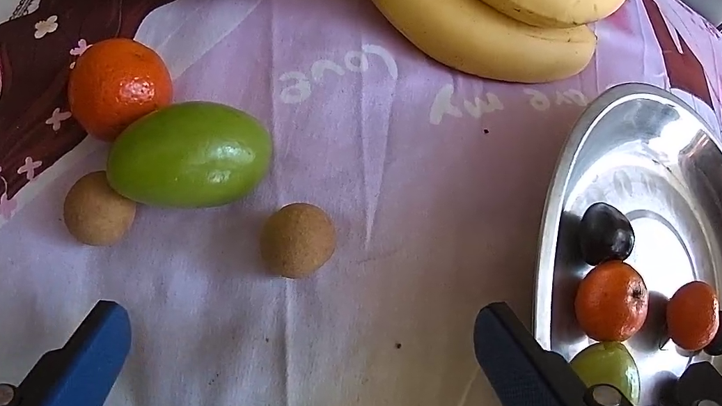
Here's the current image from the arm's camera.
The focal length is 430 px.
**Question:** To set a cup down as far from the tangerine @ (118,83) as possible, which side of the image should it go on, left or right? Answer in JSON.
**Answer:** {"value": "right"}

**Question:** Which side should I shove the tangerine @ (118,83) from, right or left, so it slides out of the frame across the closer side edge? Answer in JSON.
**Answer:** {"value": "right"}

